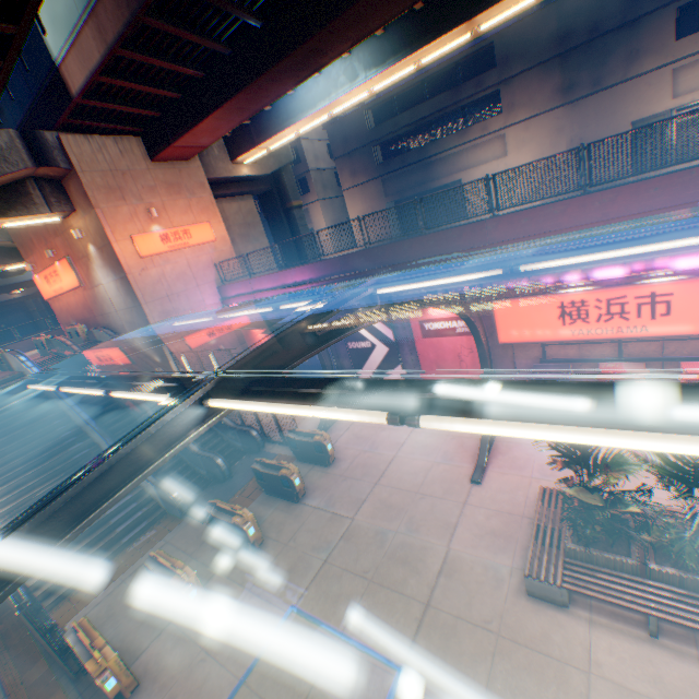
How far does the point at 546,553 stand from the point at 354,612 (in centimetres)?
450

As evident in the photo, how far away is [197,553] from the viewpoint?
11211mm

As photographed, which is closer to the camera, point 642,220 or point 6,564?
point 6,564

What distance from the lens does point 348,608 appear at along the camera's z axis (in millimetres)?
8195

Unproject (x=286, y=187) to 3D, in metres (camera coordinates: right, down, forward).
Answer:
(-4.71, -12.17, 26.23)

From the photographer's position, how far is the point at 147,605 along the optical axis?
988 centimetres

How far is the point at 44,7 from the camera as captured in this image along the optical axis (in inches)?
468

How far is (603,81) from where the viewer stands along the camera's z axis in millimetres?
22906

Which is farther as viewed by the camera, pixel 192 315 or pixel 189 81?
pixel 189 81

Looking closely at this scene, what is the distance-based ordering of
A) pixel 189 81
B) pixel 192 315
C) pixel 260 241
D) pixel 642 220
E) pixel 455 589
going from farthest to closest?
pixel 260 241
pixel 189 81
pixel 192 315
pixel 455 589
pixel 642 220

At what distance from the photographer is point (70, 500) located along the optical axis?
270 cm

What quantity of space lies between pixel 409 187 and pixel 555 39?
533 inches

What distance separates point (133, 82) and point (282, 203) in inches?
548

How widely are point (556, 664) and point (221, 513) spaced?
901 cm

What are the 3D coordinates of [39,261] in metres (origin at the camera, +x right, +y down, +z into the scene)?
(-19.17, -5.44, 21.64)

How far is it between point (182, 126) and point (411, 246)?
11.7 m

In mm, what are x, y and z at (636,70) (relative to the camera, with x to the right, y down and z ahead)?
(18008, -17528, 21953)

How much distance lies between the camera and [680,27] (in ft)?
68.3

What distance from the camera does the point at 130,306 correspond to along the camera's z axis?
17.7m

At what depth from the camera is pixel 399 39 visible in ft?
47.3

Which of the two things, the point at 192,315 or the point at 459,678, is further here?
the point at 192,315

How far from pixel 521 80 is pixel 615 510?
2991 cm

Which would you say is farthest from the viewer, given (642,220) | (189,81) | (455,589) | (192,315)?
(189,81)
